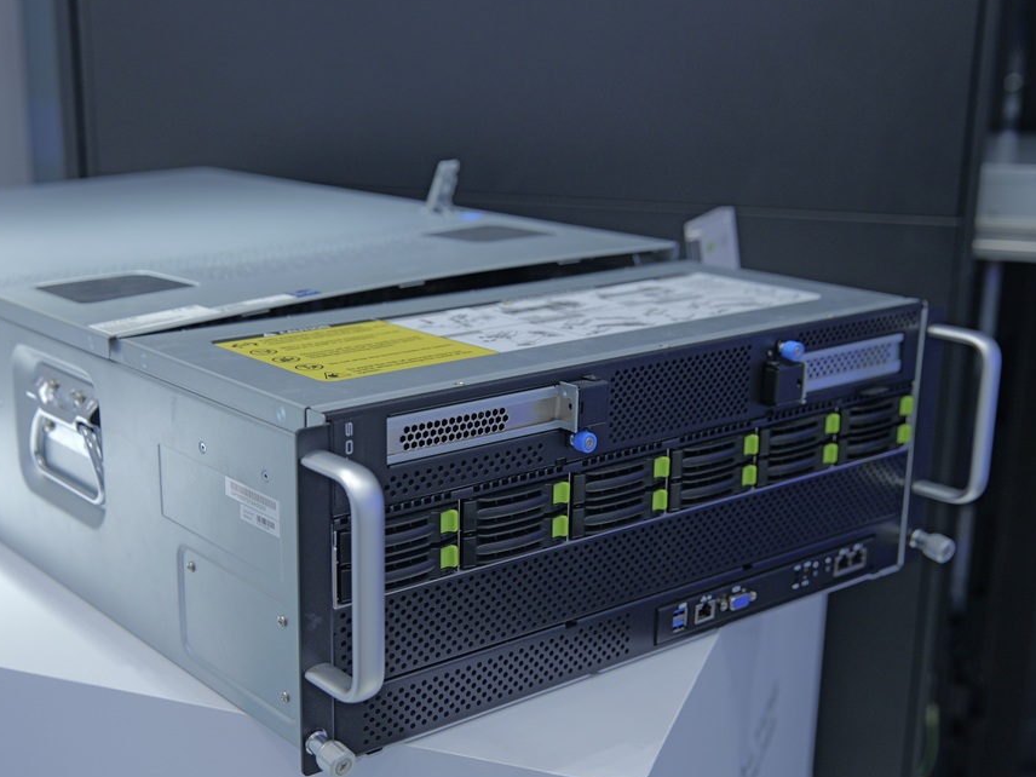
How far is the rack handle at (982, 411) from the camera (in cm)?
95.5
